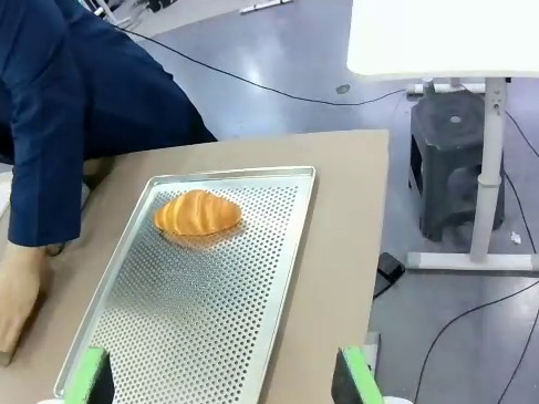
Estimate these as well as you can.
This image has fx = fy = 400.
* **the croissant width across:** 7.2 cm
* **the black stool camera range:** 106.3 cm
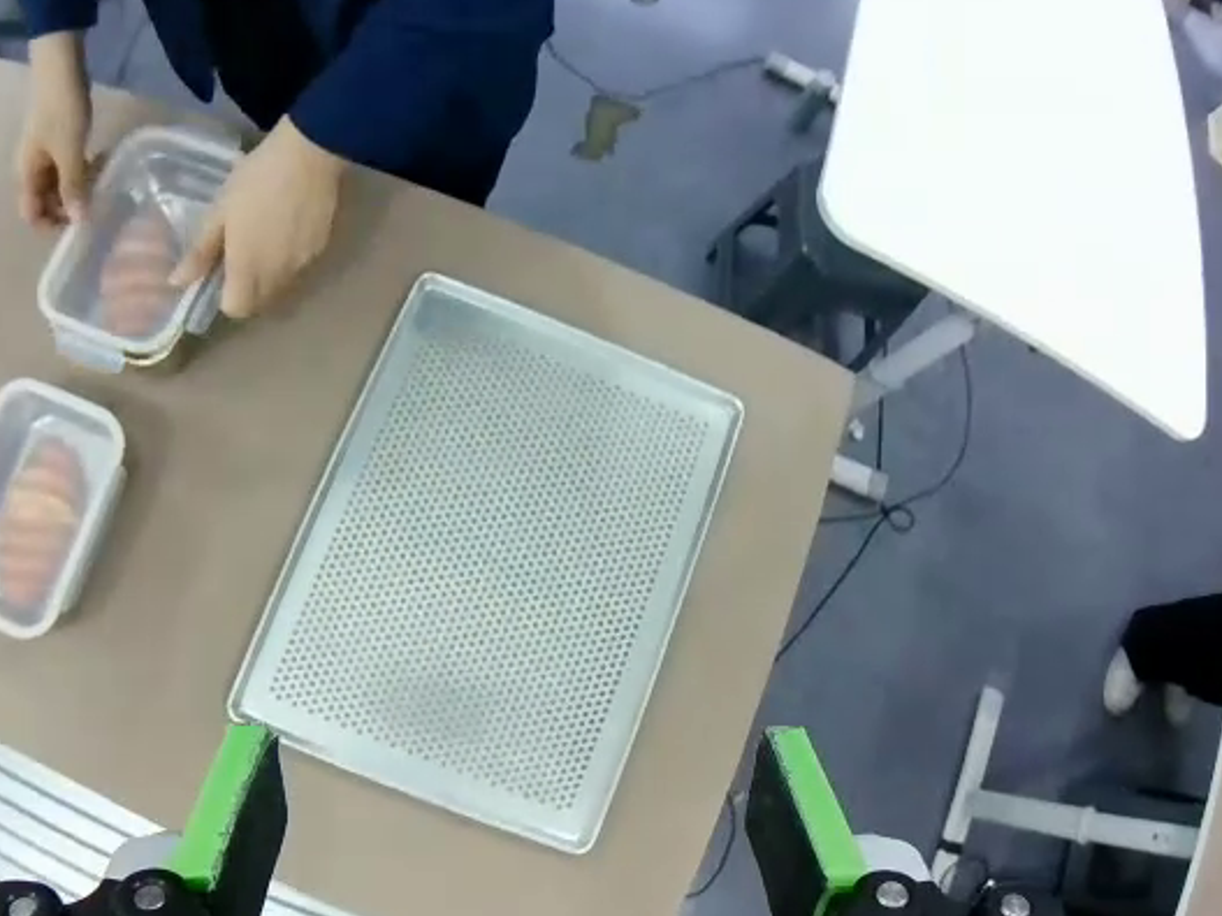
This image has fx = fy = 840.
* **the perforated metal tray width across:** 30.9 cm
* **the perforated metal tray camera range:** 67.4 cm
